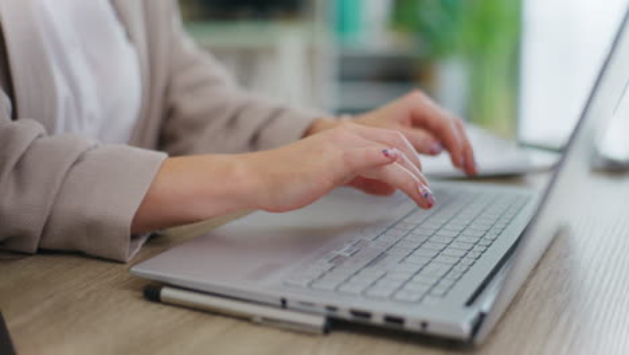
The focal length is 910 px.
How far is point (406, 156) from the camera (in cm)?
78.6
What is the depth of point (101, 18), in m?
1.05
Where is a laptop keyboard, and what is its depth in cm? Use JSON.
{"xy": [414, 250], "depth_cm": 71.3}
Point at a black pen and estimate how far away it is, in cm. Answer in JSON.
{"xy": [239, 308], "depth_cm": 64.9}
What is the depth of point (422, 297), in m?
0.62
